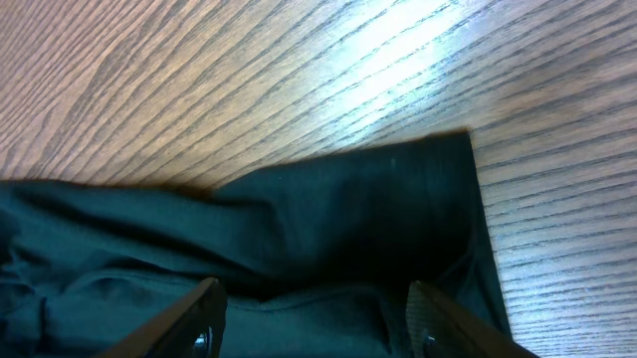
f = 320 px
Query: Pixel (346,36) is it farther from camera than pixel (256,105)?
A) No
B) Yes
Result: A) No
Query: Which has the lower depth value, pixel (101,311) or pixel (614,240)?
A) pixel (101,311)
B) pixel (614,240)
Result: B) pixel (614,240)
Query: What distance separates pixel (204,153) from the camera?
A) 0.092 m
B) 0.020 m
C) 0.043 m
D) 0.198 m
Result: D) 0.198 m
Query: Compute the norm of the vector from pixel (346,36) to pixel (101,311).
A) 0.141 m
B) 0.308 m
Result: B) 0.308 m
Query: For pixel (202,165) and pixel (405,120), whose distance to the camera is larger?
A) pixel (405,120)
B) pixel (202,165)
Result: B) pixel (202,165)
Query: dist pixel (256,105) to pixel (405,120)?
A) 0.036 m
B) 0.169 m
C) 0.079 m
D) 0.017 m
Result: C) 0.079 m
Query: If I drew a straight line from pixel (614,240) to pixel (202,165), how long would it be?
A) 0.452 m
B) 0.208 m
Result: B) 0.208 m
